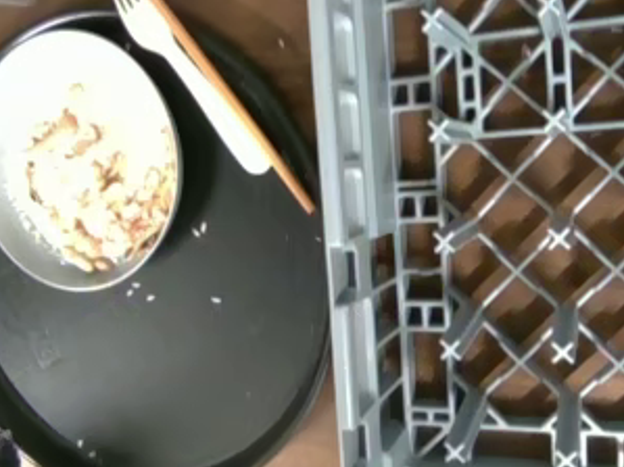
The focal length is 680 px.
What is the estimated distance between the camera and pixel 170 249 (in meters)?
0.491

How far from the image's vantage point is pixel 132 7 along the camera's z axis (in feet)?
1.477

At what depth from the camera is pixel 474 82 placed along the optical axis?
15.03 inches

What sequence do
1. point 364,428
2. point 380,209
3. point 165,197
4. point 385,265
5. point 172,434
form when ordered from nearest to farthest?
point 364,428 < point 380,209 < point 385,265 < point 165,197 < point 172,434

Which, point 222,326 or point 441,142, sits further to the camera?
point 222,326

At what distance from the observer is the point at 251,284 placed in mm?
468

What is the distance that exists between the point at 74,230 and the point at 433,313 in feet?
0.901

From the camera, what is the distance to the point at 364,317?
361 millimetres

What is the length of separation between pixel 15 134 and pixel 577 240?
16.17 inches

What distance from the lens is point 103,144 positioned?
1.581 feet

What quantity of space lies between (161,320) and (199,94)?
0.549 feet

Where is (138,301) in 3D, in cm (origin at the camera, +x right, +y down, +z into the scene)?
(-12.7, 5.0, 50.8)

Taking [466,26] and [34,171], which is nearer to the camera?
[466,26]

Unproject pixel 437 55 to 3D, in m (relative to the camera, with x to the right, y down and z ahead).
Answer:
(0.073, -0.104, 0.390)

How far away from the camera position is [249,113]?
1.477 feet

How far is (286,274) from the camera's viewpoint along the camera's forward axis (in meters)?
0.457

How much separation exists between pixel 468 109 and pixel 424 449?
8.20 inches

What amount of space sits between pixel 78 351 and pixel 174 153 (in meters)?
0.188

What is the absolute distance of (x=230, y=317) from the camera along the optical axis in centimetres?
47.8

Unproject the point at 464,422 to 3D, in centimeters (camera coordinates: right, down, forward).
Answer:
(8.8, 10.9, 38.9)

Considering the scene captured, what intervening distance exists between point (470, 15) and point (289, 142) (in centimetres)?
13.7

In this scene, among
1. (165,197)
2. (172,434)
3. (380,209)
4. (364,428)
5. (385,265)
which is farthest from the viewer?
(172,434)

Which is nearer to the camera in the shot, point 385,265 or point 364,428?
point 364,428
